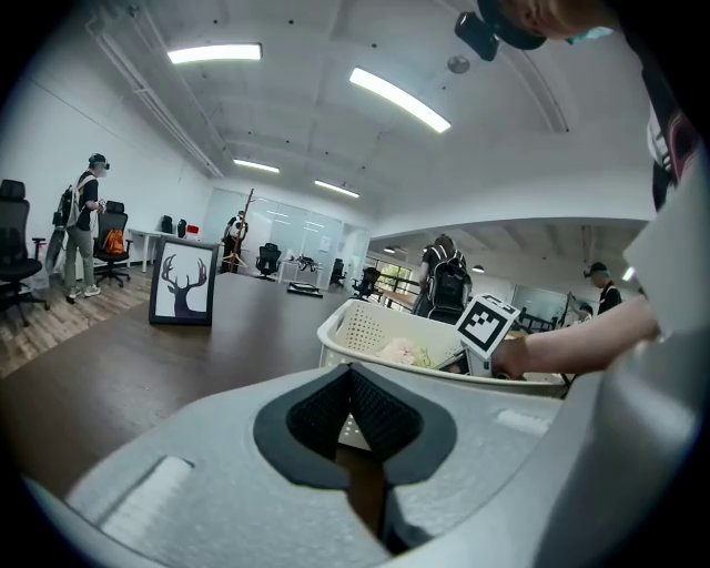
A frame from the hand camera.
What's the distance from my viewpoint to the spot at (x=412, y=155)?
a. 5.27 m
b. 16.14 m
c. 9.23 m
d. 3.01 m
d
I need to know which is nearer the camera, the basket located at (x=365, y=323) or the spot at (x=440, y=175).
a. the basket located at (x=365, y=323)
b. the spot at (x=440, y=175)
a
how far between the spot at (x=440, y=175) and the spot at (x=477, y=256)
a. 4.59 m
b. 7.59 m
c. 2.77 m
c
